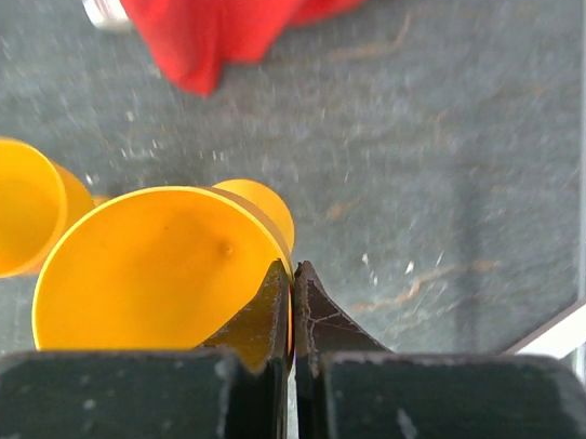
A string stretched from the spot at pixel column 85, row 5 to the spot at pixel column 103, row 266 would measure 14.6 inches.
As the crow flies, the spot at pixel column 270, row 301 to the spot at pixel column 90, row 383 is 2.9 inches.
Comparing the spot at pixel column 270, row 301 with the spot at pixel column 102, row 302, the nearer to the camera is the spot at pixel column 270, row 301.
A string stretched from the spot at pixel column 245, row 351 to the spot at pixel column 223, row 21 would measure 13.7 inches.
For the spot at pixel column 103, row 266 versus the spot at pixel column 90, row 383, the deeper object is the spot at pixel column 103, row 266.
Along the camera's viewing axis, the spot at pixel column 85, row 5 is 16.3 inches out.
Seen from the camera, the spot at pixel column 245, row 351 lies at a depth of 3.0 inches.
